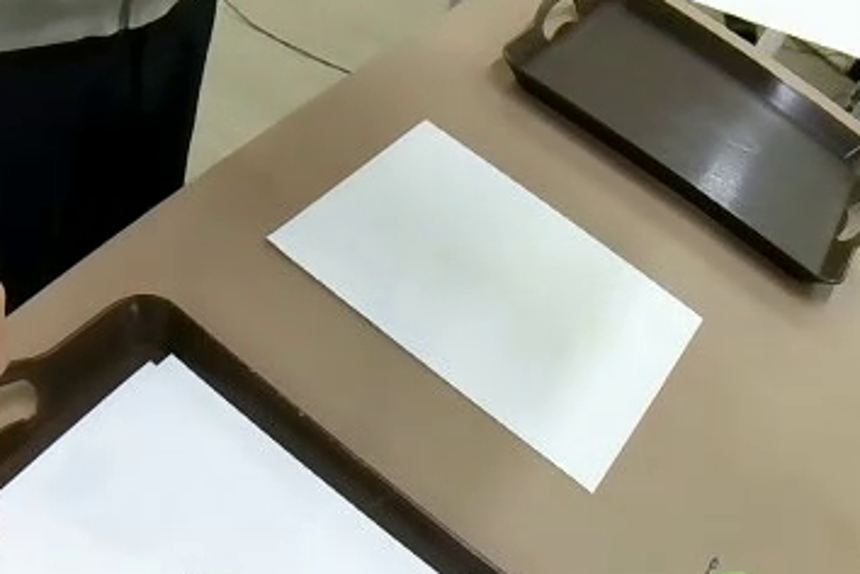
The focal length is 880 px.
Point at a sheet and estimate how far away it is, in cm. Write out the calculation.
Pixel: (521, 307)
Opposite edges: (349, 178), (647, 405)
Size in pixels = √((647 − 349)² + (405 − 178)²) = 375 px
Physical size ≈ 29.2 cm
Distance = focal length × physical size ÷ size in pixels = 880 × 29.2 ÷ 375 = 68.5 cm
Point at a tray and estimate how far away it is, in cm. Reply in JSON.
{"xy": [671, 98], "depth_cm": 88.2}
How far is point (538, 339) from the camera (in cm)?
65.1
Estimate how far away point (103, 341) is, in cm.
53.1
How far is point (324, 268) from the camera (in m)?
0.634
